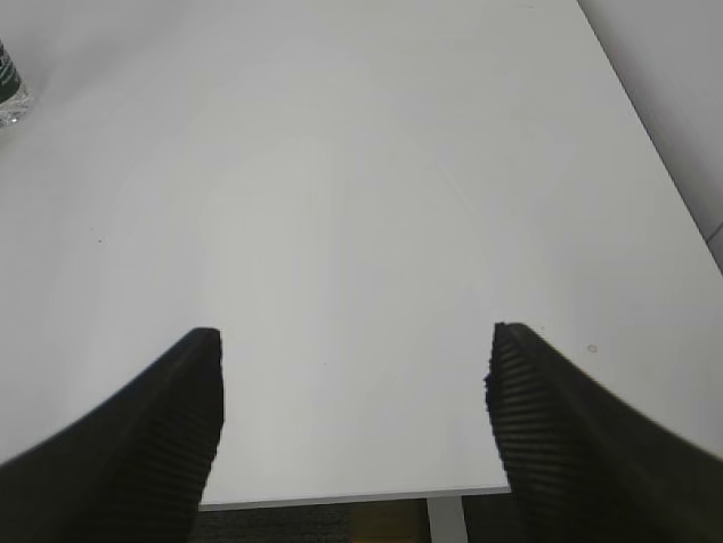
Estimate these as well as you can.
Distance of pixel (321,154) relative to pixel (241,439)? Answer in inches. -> Approx. 9.6 inches.
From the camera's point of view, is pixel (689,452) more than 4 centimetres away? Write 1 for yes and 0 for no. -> 1
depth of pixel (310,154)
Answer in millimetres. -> Approx. 476 millimetres.
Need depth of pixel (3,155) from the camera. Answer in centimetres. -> Approx. 46.7 centimetres.
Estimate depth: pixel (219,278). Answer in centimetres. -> Approx. 40.5 centimetres.
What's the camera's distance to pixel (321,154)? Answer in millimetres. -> Approx. 477 millimetres.
